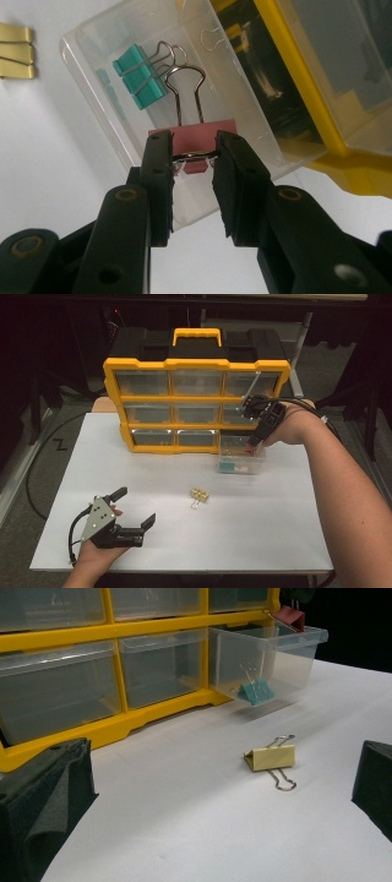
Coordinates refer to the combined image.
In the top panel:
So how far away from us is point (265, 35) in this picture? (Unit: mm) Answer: Looks like 223 mm.
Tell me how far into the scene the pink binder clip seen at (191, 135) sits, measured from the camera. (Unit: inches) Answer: Roughly 4.9 in.
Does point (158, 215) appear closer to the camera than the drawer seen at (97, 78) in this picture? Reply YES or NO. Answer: YES
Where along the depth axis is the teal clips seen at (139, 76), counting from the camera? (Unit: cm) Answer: The teal clips seen at (139, 76) sits about 19.4 cm away.
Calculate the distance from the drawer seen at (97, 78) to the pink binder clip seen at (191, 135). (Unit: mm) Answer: Roughly 55 mm.
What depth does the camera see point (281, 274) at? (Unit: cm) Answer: 6.8 cm.
